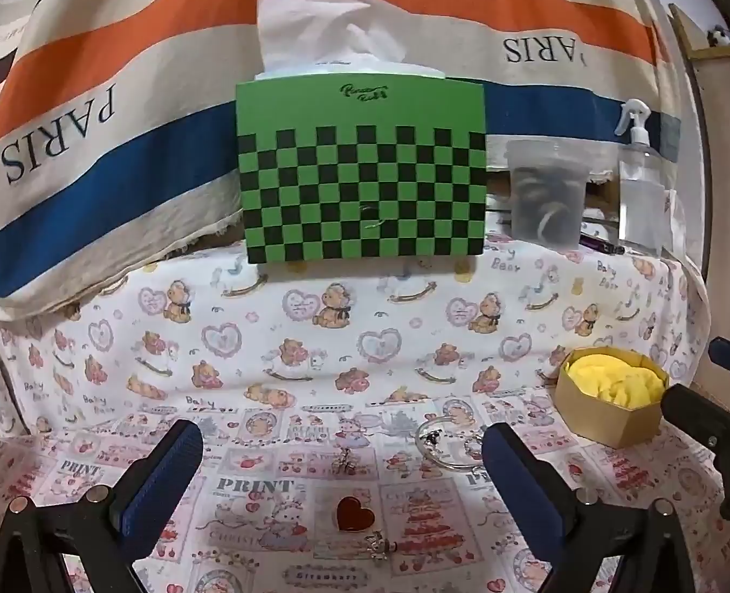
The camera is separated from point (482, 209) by 22.8cm.
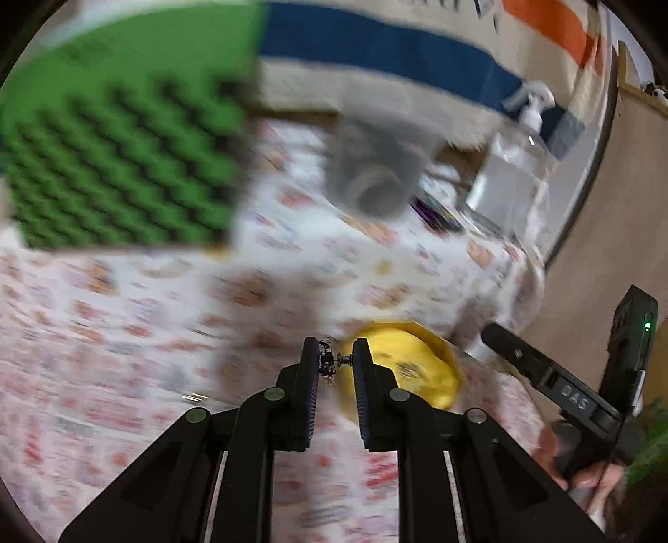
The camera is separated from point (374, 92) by 13.4cm.
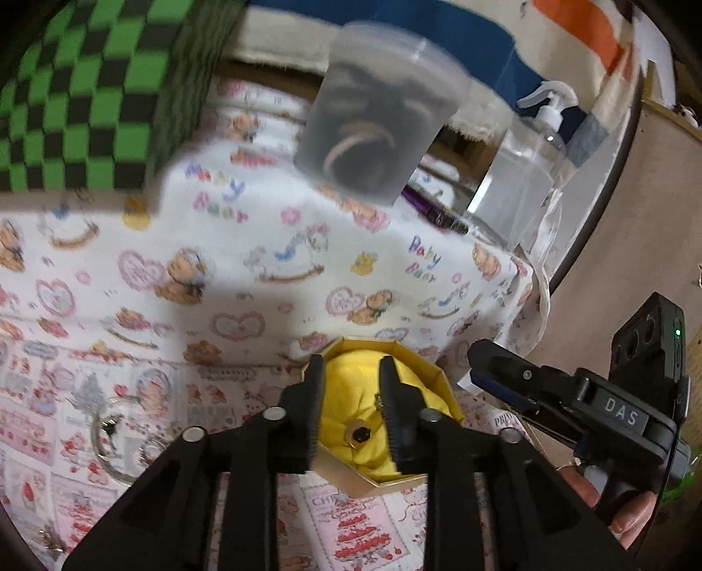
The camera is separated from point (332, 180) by 14.6cm.
